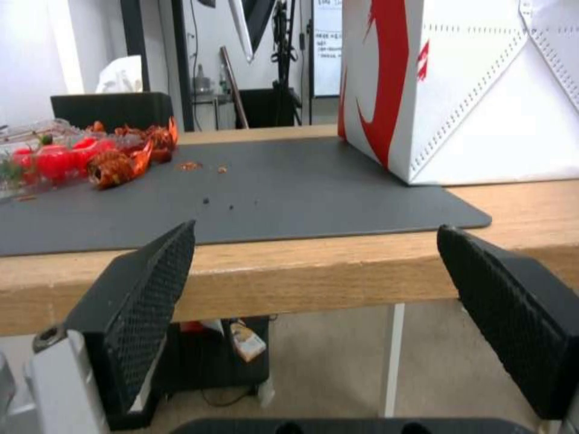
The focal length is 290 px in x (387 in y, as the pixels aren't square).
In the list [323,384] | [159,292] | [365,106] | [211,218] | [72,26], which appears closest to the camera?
[159,292]

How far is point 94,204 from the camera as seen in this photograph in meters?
0.257

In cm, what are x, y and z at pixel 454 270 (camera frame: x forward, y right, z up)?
(10.9, 6.1, -1.5)

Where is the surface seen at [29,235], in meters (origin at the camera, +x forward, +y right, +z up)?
(0.204, -0.183, -0.008)

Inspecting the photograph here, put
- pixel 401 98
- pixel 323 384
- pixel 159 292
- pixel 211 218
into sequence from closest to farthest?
1. pixel 159 292
2. pixel 211 218
3. pixel 401 98
4. pixel 323 384

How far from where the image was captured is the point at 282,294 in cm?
15.9

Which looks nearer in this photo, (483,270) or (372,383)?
(483,270)

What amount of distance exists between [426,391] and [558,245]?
3.685ft

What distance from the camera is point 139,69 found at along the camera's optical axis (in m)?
0.703

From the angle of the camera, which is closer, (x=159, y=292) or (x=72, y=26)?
(x=159, y=292)

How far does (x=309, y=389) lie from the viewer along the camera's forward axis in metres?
1.119

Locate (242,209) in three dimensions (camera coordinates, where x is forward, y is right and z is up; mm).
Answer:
(230, -38, 6)

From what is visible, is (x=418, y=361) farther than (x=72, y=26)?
Yes

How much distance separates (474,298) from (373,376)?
1.201m

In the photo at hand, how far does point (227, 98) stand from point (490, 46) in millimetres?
2250

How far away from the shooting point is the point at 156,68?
1.025 metres

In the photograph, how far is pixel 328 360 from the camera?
4.054 feet

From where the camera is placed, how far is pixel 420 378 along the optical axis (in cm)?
115.7

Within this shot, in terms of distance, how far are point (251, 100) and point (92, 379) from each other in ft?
9.123

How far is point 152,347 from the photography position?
85mm

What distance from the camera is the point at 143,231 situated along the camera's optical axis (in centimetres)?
20.2

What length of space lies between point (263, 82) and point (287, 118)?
0.694m

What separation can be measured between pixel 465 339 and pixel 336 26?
6.483 ft
